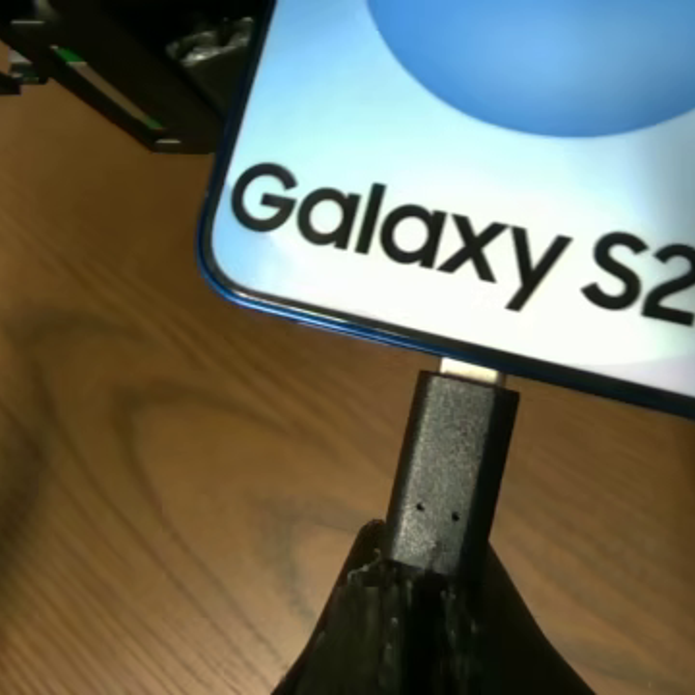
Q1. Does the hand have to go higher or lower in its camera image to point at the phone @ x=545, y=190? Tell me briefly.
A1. Direction: up.

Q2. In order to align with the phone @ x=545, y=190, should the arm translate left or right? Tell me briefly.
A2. Right, that's it.

